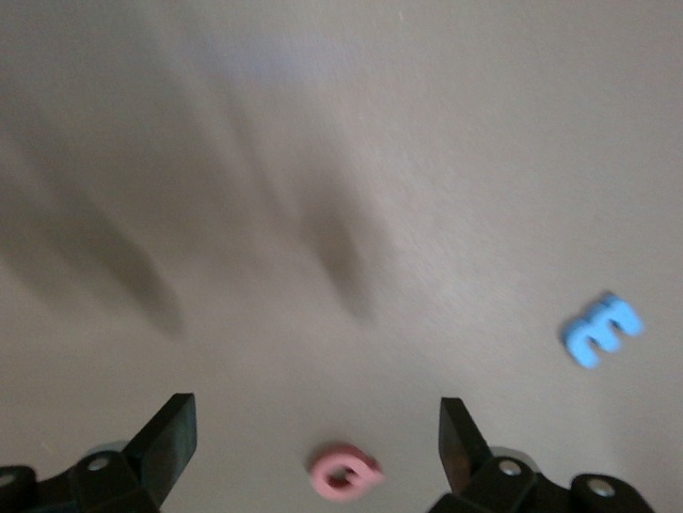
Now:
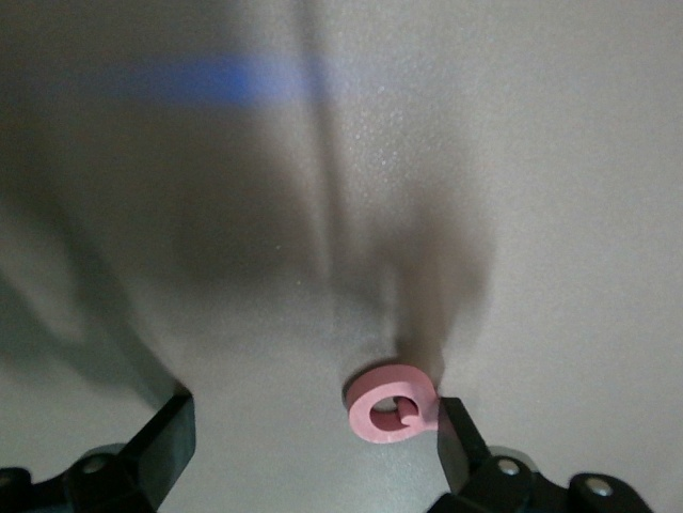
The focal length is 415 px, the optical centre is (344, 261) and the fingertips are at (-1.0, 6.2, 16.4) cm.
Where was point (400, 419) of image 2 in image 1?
[350, 483]
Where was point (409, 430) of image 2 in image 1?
[358, 491]
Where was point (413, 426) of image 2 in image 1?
[361, 488]
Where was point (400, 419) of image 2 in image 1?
[350, 483]
